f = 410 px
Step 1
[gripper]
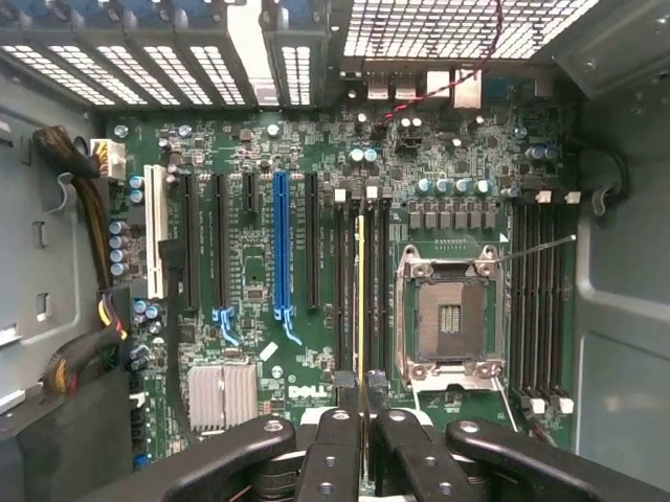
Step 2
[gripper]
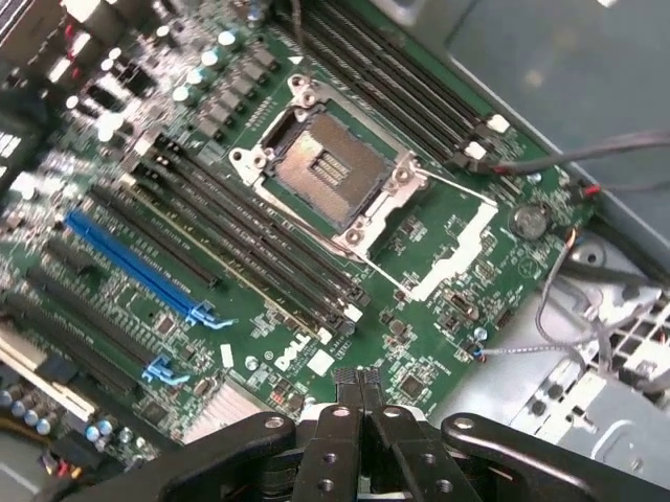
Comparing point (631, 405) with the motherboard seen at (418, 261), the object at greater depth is the motherboard seen at (418, 261).
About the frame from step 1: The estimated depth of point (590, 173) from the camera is 0.278 meters.
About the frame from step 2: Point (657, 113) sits 0.172 meters from the camera.
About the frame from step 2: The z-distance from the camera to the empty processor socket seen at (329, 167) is 0.245 meters.
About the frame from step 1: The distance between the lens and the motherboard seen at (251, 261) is 0.283 meters.
